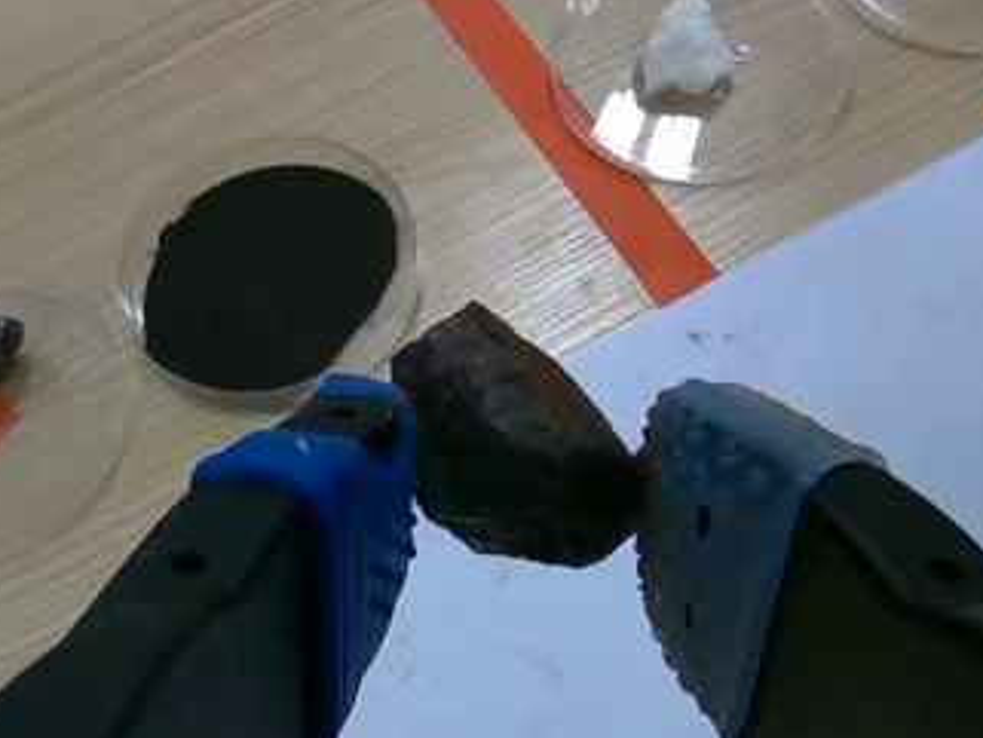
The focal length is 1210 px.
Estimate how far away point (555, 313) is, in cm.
34.2
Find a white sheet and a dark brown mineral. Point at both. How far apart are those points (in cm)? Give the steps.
White sheet: at (969, 494), depth ≈ 30.5 cm
Dark brown mineral: at (509, 442), depth ≈ 14.6 cm
Offset in the image plane ≈ 12.8 cm
Depth offset = 30.5 − 14.6 = 15.9 cm
Total distance = √(offset in the image plane² + depth offset²) = √(12.8² + 15.9²) = 20.4 cm
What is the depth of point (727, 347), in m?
0.331
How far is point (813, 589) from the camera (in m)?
0.114
